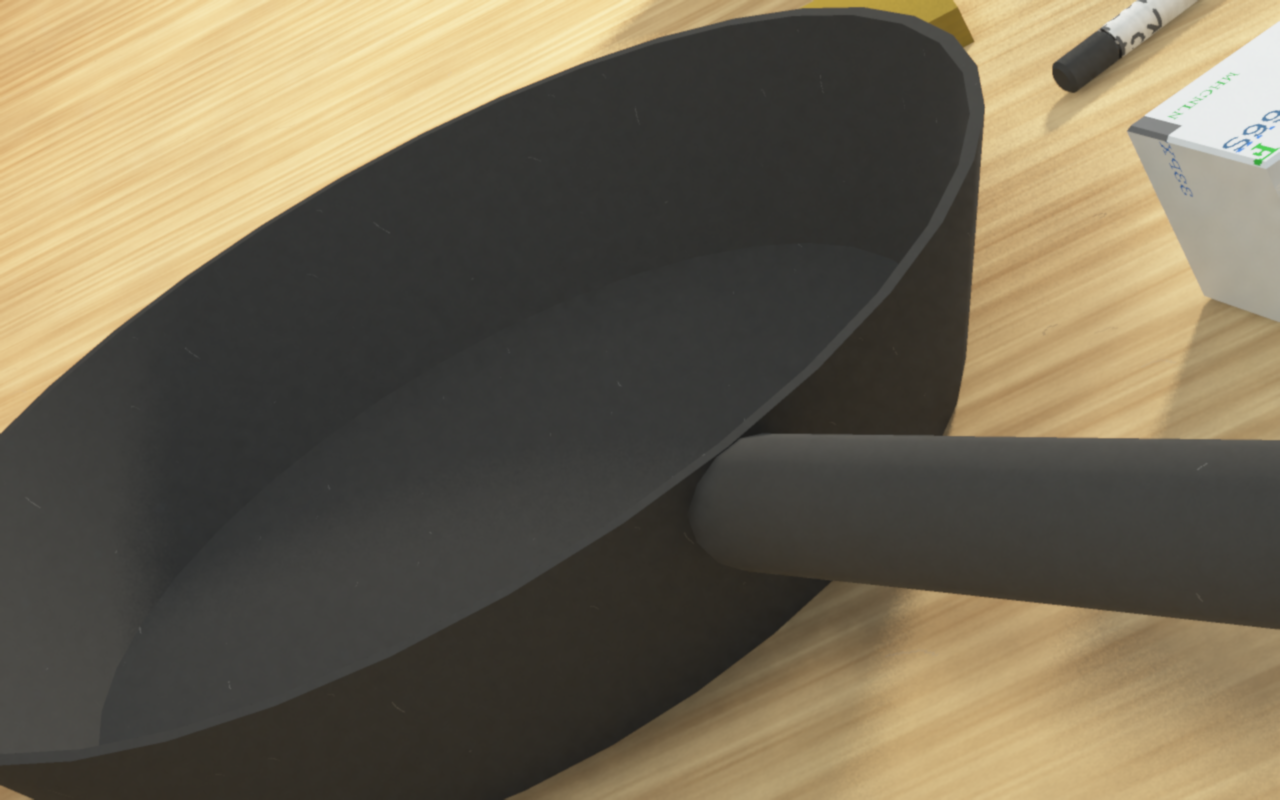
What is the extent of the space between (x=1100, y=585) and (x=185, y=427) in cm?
33.7

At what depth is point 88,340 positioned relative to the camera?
0.836 meters

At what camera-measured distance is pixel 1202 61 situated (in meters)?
0.636

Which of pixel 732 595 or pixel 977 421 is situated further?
pixel 977 421

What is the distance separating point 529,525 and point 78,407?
127 millimetres

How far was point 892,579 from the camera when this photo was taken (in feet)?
1.417

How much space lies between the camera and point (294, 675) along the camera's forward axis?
58.6cm

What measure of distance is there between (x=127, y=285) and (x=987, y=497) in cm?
50.3

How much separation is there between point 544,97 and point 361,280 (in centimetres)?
5.8

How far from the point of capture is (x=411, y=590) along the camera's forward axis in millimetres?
593

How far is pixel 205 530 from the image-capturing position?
66.5 centimetres

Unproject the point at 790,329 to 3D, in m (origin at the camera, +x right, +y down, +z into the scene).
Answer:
(0.030, -0.014, 0.611)

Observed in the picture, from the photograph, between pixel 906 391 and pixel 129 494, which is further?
pixel 129 494

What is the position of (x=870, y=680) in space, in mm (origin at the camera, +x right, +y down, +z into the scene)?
(37, 45, 492)

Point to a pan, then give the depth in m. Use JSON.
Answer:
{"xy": [539, 409], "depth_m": 0.638}

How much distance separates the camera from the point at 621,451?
0.601 metres

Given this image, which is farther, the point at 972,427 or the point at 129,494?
the point at 129,494

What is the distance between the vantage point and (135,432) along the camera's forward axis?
66.9 centimetres
